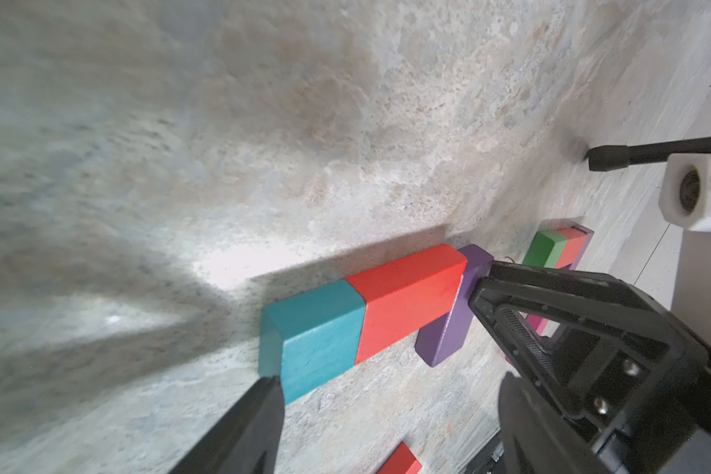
left/right shift for the teal block at 318,332 (cm): 2.2 to the left
Wrist-cam up/down from the gripper's centerline toward the teal block at 318,332: up
the teal block at 318,332 offset from fingertips along pointing direction (cm): 1.0
